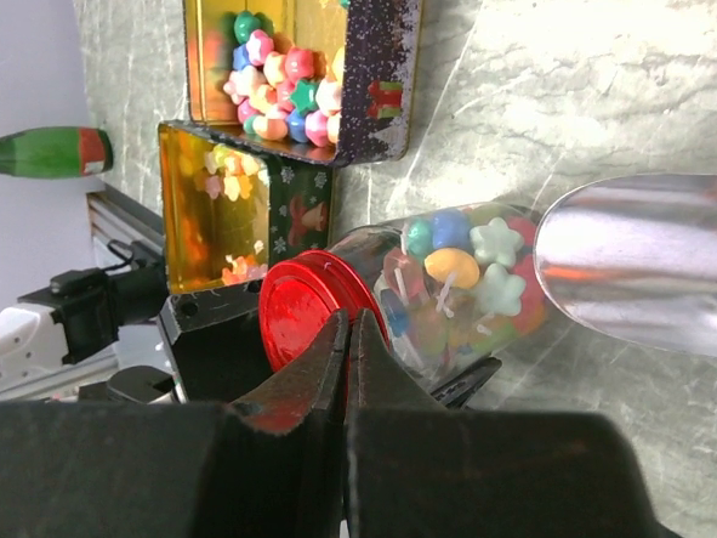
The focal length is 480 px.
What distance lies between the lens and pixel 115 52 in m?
0.575

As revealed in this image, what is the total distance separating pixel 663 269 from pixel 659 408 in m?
0.099

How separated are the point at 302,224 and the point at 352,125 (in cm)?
10.0

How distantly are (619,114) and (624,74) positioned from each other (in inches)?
0.63

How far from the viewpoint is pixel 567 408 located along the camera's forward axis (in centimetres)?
24.6

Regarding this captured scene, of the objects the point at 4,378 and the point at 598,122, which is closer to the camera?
the point at 598,122

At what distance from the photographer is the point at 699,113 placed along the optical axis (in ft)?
0.581

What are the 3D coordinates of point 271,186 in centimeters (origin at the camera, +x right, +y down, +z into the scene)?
(-5.5, -5.2, 30.2)

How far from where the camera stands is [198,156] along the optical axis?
44.5 centimetres

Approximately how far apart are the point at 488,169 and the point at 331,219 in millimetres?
133

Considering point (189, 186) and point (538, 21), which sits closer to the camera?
point (538, 21)

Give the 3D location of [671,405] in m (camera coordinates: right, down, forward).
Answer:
(0.140, 0.061, 0.208)

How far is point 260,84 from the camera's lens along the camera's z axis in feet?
1.147

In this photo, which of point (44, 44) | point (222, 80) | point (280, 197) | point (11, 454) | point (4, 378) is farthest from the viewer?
point (44, 44)

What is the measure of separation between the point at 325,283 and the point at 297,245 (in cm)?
18.1

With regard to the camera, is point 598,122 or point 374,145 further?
point 374,145

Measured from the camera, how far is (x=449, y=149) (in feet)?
0.863

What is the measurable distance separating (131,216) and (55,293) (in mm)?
208

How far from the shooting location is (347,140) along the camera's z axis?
0.248 m

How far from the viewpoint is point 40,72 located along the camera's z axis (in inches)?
26.37

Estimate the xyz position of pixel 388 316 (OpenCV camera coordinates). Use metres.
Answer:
(0.010, 0.016, 0.164)

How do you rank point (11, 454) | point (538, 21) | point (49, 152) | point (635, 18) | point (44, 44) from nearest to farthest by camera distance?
point (11, 454)
point (635, 18)
point (538, 21)
point (49, 152)
point (44, 44)

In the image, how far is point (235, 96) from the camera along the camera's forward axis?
1.201 feet
